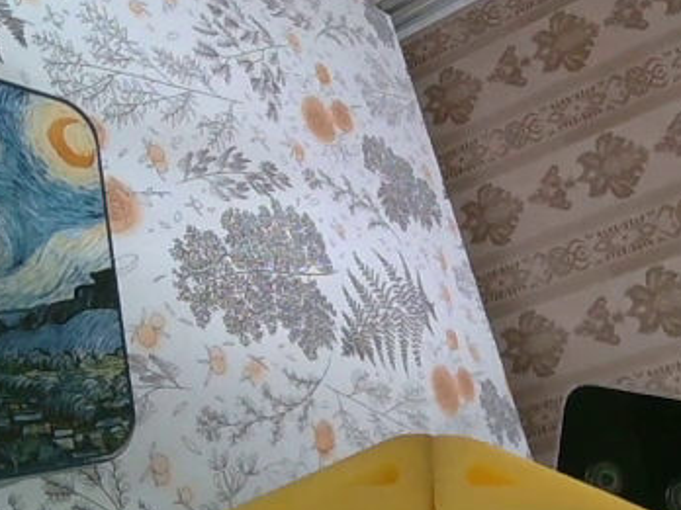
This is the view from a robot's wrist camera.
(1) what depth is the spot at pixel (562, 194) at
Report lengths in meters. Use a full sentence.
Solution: Measured from the camera, the spot at pixel (562, 194) is 0.757m away.
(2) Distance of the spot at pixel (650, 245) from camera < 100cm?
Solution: yes
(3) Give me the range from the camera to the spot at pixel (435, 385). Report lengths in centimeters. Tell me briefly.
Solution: The depth of the spot at pixel (435, 385) is 60.7cm.
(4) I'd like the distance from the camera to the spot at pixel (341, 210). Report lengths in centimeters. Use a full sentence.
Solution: From the lens, the spot at pixel (341, 210) is about 58.0cm away.
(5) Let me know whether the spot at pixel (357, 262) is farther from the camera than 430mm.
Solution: yes
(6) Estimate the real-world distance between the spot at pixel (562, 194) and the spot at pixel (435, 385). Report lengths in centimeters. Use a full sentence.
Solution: The actual distance between the spot at pixel (562, 194) and the spot at pixel (435, 385) is close to 26.9cm.
